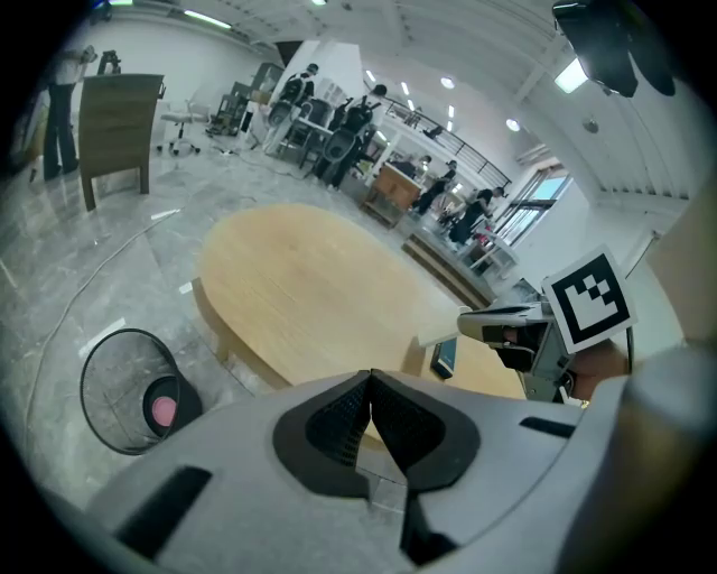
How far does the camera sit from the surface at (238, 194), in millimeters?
1060 millimeters

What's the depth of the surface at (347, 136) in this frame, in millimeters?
1713 millimeters

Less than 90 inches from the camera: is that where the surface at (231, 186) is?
yes

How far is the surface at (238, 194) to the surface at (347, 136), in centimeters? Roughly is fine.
156 centimeters

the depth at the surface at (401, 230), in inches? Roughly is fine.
104 inches

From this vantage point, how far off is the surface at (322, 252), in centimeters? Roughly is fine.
34 centimeters

